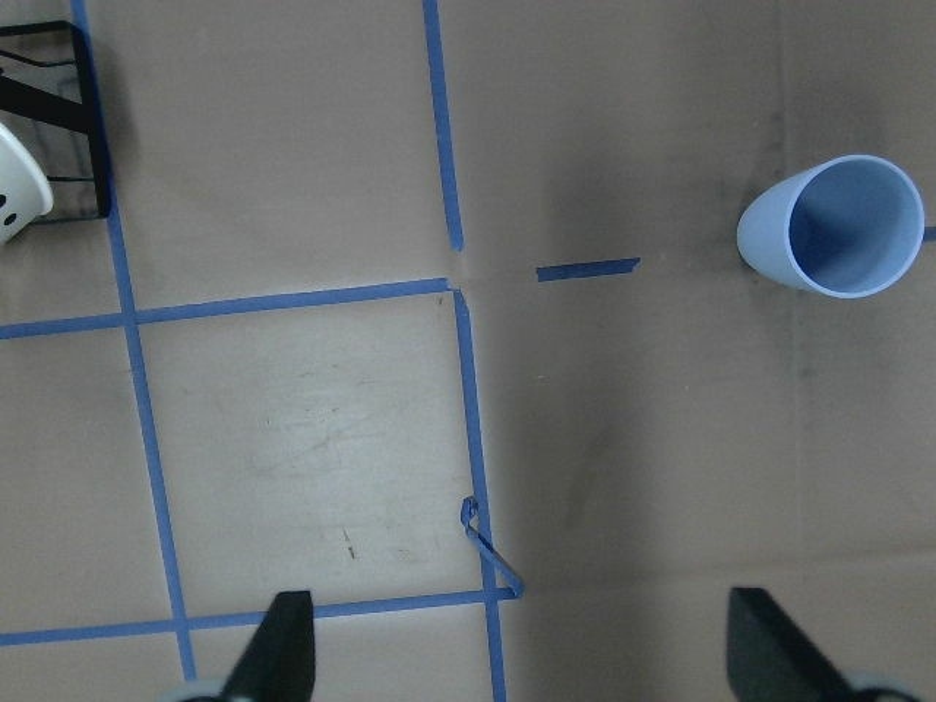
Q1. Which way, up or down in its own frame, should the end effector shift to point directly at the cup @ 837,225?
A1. up

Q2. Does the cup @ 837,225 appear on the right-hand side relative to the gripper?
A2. yes

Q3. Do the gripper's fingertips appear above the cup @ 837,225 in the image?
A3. no

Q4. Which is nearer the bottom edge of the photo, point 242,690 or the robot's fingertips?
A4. point 242,690

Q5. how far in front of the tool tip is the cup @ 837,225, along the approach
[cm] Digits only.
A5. 29.6

